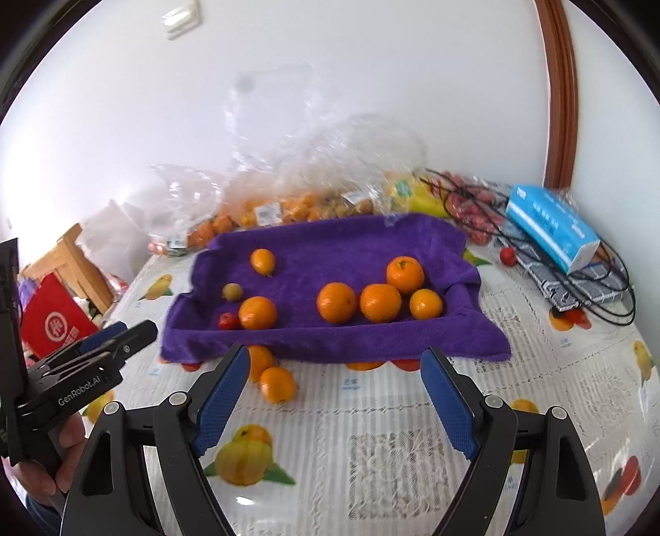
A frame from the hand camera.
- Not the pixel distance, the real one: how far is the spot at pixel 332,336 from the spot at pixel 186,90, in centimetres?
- 57.6 centimeters
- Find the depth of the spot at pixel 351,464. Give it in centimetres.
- 16.4 centimeters
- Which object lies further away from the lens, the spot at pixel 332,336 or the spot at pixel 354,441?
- The spot at pixel 332,336
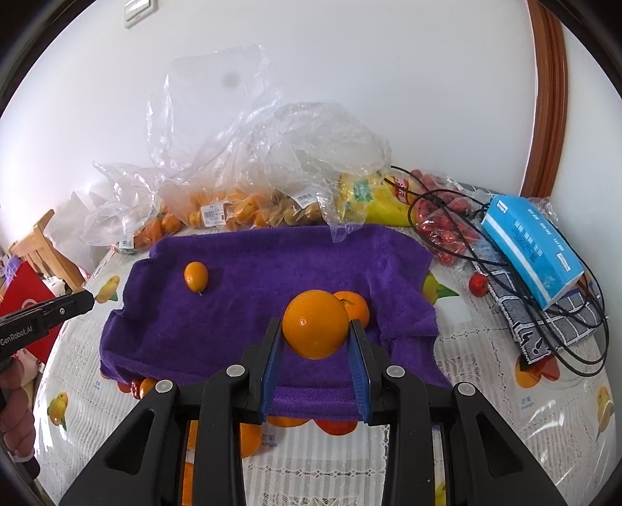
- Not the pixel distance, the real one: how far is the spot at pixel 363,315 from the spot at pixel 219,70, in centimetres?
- 34.0 centimeters
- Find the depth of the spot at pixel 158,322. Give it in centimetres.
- 25.1 centimeters
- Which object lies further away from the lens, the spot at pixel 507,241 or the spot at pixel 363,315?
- The spot at pixel 507,241
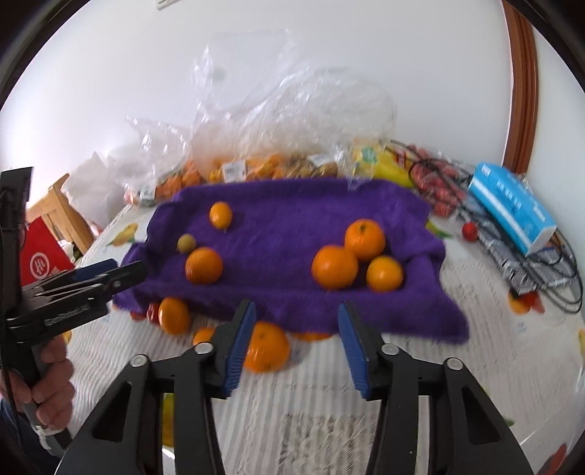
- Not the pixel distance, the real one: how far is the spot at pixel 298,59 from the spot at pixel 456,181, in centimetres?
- 33.7 centimeters
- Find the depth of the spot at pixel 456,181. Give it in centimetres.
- 30.5 centimeters
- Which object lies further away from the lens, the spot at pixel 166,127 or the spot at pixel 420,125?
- The spot at pixel 420,125
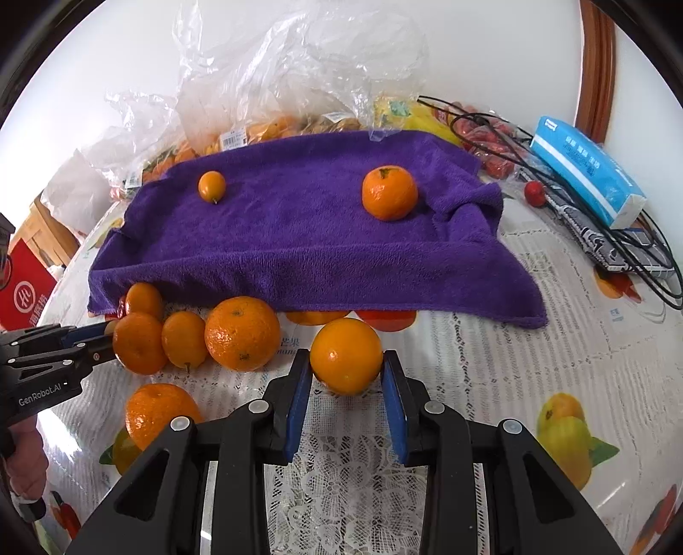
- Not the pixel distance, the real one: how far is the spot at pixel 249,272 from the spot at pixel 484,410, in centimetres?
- 15.0 centimeters
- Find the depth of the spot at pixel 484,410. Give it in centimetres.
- 11.3 centimeters
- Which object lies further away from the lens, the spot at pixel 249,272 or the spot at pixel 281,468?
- The spot at pixel 249,272
